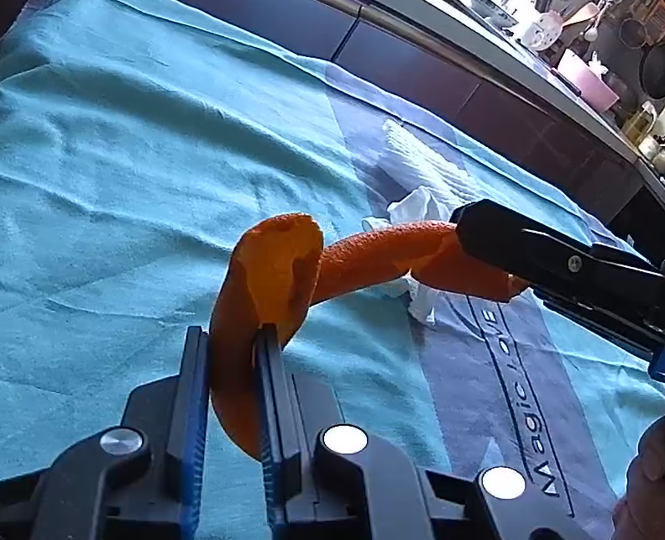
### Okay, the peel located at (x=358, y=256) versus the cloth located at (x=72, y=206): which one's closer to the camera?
the peel

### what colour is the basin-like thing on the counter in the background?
it's pink.

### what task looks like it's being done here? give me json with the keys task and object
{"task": "holding or passing a strip between two grippers", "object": "orange peel"}

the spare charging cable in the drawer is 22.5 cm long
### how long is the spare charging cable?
22.5 cm

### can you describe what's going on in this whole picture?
a black gripper in the foreground is holding one end of a curled orange peel, while another black tool on the right has the other end. they're above a teal and grey cloth with some crumpled white tissue on it. a kitchen counter with assorted kitchen stuff is visible at the top right.

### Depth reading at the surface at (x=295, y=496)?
roughly 7.5 cm

